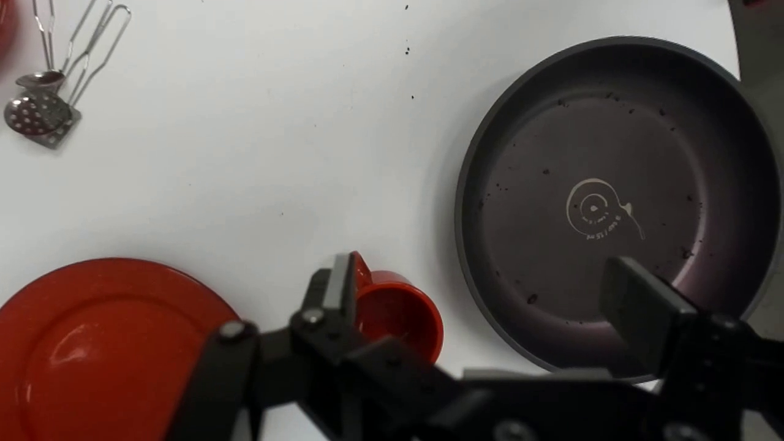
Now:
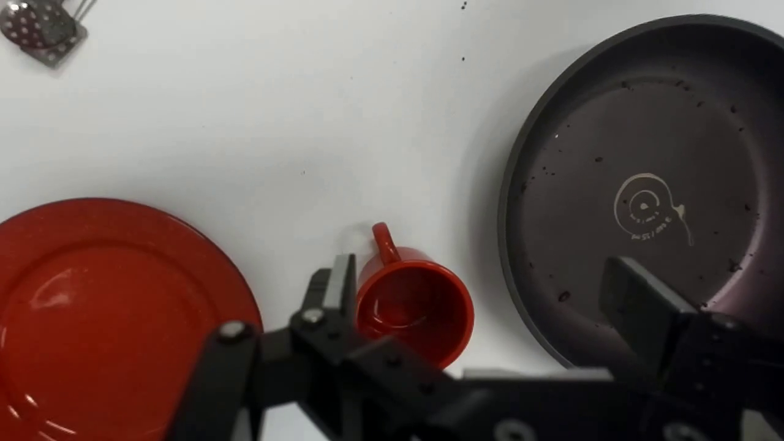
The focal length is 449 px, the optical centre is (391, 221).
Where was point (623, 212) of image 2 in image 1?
[575, 215]
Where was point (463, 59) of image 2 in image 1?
[412, 97]
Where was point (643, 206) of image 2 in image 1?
[593, 208]
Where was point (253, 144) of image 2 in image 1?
[235, 194]
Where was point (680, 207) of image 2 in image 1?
[627, 205]
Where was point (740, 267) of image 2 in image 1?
[691, 253]
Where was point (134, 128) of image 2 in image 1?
[128, 193]
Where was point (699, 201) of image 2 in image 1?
[644, 197]
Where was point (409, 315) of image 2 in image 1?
[391, 332]
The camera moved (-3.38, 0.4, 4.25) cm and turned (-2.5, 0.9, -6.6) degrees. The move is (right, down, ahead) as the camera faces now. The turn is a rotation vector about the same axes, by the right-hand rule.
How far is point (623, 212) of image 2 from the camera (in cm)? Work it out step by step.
In image 1: (575, 215)
Lens distortion: small
Corrected for the turn = (575, 215) rotated by (2.5, -0.9, 6.6) degrees = (568, 216)
Disparity in x = 568 - 623 = -55 px
Pixels from centre = 568 - 391 = 177 px
Depth = (focal length · move right - pixels from centre · move ahead) / disparity = (449 · (-3.38) - 177 · 4.25) / (-55) = (-1517.62 - 752.25) / (-55) = -2269.87 / (-55) = 41.3 cm
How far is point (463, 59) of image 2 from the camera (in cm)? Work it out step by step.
In image 1: (412, 97)
Lens distortion: small
Corrected for the turn = (412, 97) rotated by (2.5, -0.9, 6.6) degrees = (421, 79)
Disparity in x = 421 - 463 = -42 px
Pixels from centre = 421 - 391 = 30 px
Depth = (focal length · move right - pixels from centre · move ahead) / disparity = (449 · (-3.38) - 30 · 4.25) / (-42) = (-1517.62 - 127.5) / (-42) = -1645.12 / (-42) = 39.2 cm
